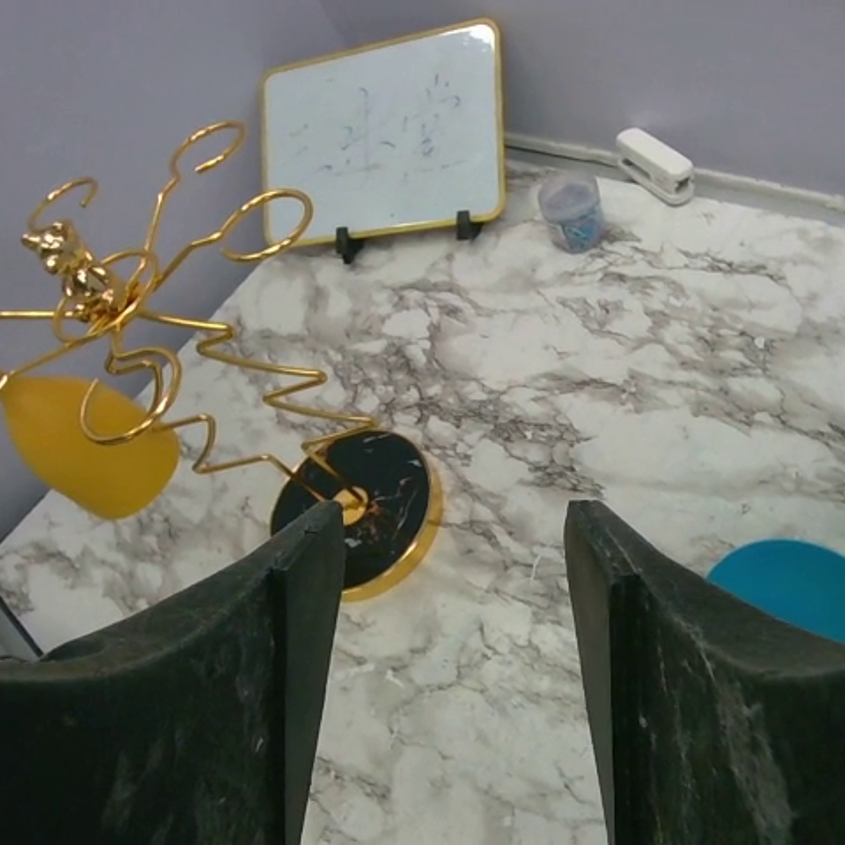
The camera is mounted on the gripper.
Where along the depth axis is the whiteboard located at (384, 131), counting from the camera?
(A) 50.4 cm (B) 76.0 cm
B
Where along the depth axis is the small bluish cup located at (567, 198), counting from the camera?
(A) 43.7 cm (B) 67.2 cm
B
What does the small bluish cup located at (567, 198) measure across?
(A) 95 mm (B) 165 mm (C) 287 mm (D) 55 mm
D
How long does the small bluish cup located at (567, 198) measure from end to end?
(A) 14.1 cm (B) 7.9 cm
B
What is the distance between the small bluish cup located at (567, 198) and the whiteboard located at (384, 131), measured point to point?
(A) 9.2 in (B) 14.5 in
A
